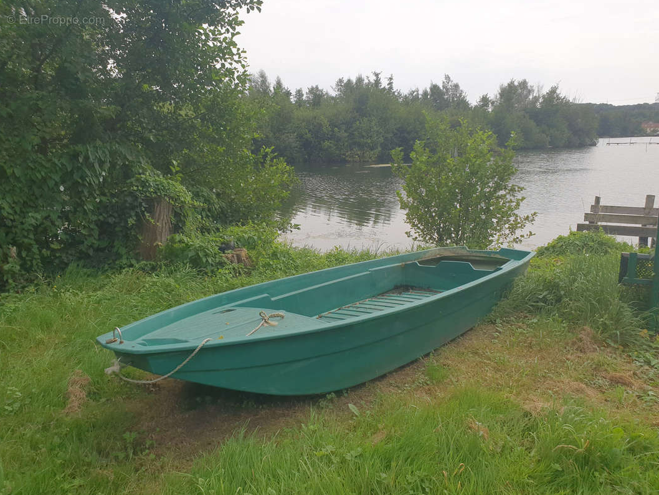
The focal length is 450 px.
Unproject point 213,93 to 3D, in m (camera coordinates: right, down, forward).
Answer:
(-1.85, -2.44, 7.18)

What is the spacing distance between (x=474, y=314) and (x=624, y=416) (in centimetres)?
198

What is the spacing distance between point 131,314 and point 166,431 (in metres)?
1.85

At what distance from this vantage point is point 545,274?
5.72 metres

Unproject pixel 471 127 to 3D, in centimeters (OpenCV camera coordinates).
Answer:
(281, -237, 895)

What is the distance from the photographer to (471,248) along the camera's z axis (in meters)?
8.41

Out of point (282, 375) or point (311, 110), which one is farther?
point (311, 110)

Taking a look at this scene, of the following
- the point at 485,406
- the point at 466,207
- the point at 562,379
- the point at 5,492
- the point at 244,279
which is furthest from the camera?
the point at 466,207

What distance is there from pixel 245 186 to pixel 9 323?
454 centimetres

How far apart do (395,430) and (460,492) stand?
2.02 ft

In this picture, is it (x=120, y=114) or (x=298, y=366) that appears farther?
(x=120, y=114)

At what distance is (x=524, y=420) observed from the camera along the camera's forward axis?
2884mm

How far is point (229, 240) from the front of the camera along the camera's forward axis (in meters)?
6.76

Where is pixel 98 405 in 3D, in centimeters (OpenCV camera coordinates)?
(-169, 115, 329)

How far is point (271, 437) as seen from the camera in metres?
3.00

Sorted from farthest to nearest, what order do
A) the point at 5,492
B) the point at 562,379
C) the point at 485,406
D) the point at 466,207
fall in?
the point at 466,207, the point at 562,379, the point at 485,406, the point at 5,492

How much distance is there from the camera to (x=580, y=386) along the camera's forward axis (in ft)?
11.7

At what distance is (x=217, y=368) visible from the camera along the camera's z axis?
9.60 ft

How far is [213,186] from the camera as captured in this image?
803cm

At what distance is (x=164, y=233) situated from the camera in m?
6.40

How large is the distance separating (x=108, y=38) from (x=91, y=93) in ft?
3.16

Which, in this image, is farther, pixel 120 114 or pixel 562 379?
pixel 120 114

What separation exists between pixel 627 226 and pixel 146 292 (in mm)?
9687
